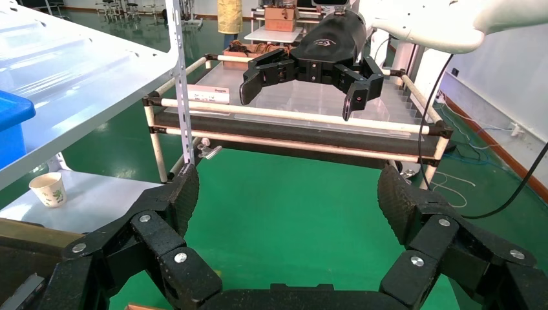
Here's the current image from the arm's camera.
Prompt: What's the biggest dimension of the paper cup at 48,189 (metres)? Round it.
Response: 0.10 metres

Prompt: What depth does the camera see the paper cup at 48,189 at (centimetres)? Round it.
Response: 76 centimetres

